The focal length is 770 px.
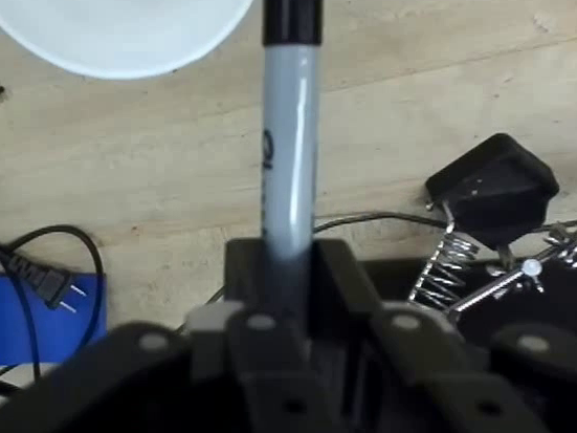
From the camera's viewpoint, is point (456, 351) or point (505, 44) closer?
point (456, 351)

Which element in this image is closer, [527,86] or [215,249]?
[527,86]

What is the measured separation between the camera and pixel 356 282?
149 millimetres

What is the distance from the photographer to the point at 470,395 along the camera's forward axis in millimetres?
106

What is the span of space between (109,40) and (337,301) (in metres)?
0.154

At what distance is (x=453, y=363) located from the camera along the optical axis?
4.80 inches

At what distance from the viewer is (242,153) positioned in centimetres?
43.8

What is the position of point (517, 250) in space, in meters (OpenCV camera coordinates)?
(0.135, 0.020, 0.494)

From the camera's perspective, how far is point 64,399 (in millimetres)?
101

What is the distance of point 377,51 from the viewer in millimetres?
400

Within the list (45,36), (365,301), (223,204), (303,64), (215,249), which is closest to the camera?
(365,301)

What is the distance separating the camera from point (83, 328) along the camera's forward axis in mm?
504

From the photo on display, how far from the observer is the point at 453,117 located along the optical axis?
0.441 meters

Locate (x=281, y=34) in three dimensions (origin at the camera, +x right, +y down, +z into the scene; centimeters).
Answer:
(-0.2, -3.8, 16.2)

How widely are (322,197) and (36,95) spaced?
18.2 centimetres

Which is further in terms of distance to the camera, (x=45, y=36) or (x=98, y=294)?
(x=98, y=294)

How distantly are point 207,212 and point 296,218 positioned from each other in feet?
1.011

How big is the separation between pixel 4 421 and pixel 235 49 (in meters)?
0.309

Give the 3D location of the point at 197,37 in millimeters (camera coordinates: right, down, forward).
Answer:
(-30, -59, 250)

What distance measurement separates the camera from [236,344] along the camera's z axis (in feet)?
0.400

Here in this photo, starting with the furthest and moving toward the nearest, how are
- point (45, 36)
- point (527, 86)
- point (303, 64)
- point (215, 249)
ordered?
point (215, 249) > point (527, 86) > point (45, 36) > point (303, 64)

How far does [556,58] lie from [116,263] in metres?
0.282

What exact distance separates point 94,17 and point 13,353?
30.7 cm
